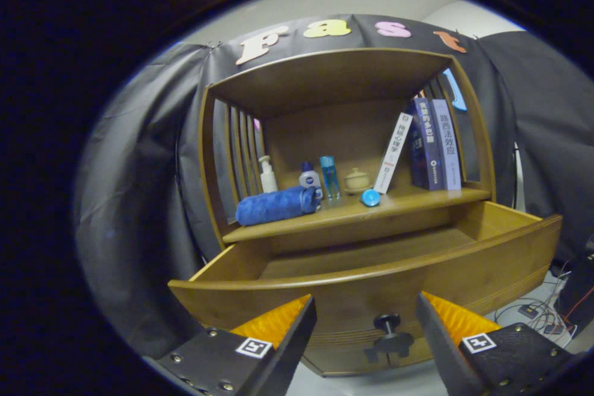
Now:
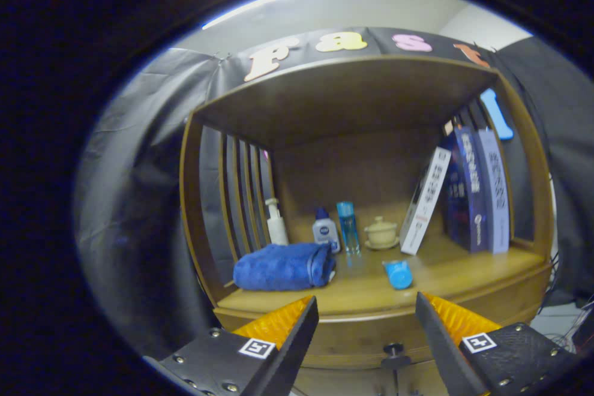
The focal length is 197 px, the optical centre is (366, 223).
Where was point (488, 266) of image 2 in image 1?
[443, 196]
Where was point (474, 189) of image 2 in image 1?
[429, 140]
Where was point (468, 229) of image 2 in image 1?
[426, 171]
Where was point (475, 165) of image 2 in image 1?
[430, 124]
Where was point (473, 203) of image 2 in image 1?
[428, 151]
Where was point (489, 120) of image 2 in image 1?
[444, 93]
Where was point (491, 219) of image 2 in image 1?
[443, 163]
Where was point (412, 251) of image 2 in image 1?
[382, 191]
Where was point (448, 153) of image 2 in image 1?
[410, 116]
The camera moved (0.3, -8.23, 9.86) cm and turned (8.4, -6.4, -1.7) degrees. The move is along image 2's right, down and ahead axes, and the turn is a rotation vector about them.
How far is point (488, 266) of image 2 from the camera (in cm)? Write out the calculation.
In image 1: (443, 196)
Lens distortion: too large to triangulate
Estimated depth ≈ 25.8 cm
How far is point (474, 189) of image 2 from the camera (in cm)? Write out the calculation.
In image 1: (429, 140)
Lens distortion: too large to triangulate
Estimated depth ≈ 30.8 cm
